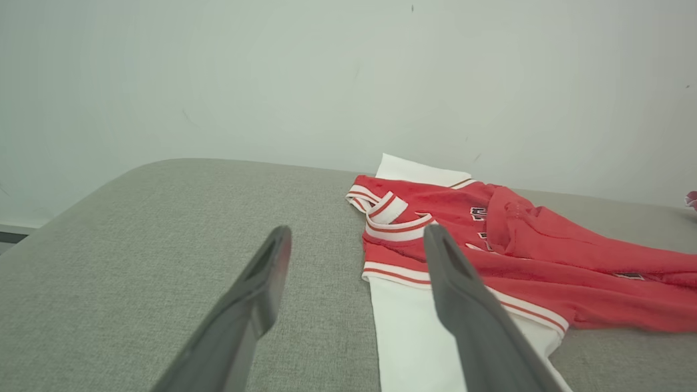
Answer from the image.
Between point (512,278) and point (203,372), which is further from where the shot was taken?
point (512,278)
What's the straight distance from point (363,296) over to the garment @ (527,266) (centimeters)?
14.6
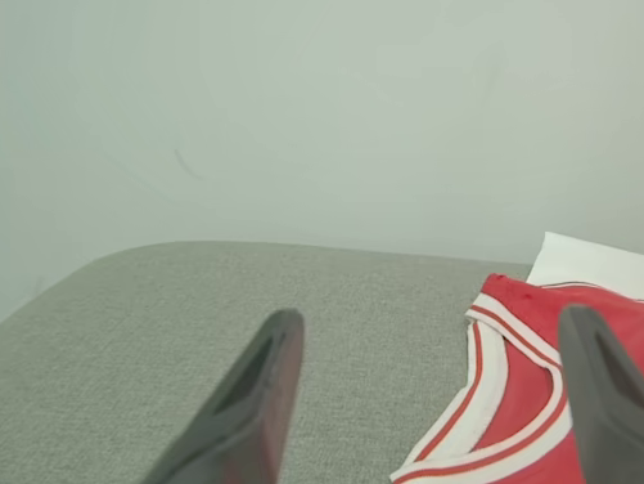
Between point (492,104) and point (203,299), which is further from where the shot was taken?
point (492,104)
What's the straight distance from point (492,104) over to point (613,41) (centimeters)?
12.6
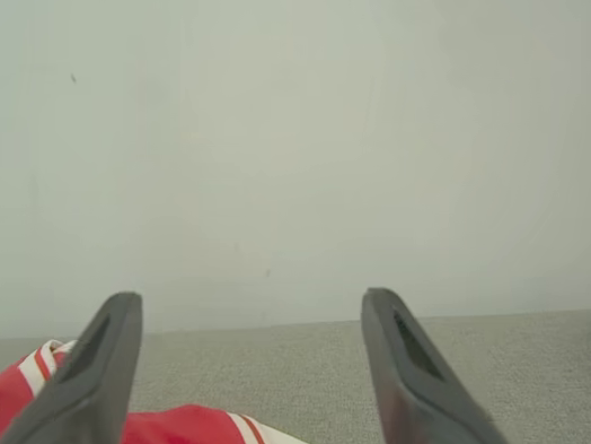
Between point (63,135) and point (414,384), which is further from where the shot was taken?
point (63,135)
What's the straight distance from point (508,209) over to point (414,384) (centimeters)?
55.4
